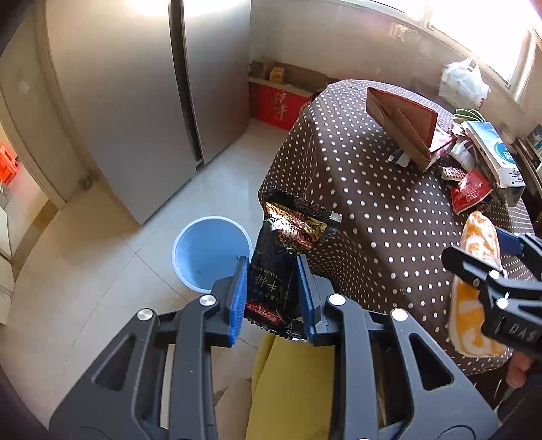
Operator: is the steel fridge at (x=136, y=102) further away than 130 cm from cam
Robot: no
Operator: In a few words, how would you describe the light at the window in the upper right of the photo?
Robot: Very bright and overexposed.
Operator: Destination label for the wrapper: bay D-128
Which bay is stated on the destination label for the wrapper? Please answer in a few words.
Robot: Bay D-128.
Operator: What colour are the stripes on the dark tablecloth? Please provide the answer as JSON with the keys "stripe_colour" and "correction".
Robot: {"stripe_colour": null, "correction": "The tablecloth is not striped; it has a pattern of small, light dots."}
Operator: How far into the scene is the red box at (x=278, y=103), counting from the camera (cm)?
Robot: around 128.1 cm
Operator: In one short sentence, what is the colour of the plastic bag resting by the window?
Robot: The plastic bag by the window is white.
